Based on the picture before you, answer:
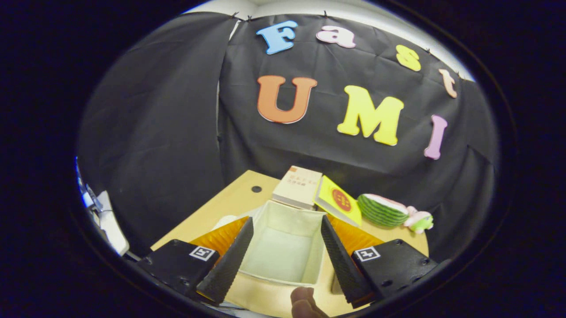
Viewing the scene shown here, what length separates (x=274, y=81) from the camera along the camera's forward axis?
0.73 m

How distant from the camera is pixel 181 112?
1.898ft

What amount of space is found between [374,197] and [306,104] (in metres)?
0.66

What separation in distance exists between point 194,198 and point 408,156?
1420 mm

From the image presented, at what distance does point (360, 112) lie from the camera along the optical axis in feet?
2.16

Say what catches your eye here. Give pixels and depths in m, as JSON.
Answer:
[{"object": "wooden table", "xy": [238, 197], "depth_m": 0.655}]

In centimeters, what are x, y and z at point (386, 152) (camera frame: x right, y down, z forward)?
(56.8, -5.3, 67.0)

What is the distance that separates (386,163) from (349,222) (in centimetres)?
46.0

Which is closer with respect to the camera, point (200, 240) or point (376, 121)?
point (200, 240)

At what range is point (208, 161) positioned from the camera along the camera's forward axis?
86.4 cm

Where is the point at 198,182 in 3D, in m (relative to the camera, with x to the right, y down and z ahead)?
(-0.594, 0.167, 0.814)

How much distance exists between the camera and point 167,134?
1.762ft

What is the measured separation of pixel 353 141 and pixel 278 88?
55.6 centimetres

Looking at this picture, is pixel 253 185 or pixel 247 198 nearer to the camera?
pixel 247 198

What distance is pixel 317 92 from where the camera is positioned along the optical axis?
0.69m

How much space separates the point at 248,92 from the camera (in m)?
0.78

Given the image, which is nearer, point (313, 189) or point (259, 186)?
point (313, 189)

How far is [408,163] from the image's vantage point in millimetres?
634
